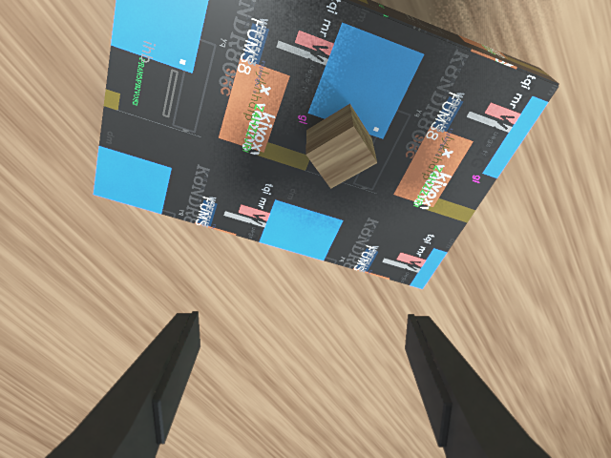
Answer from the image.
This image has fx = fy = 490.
**Give me the depth of the book seen at [277, 76]. [m]**
0.243

**Give me the depth of the block seen at [340, 146]. [m]**
0.233

**Give me the depth of the spot at pixel [361, 350]. [m]**
0.402

**Give me the depth of the spot at pixel [396, 298]. [m]**
0.367

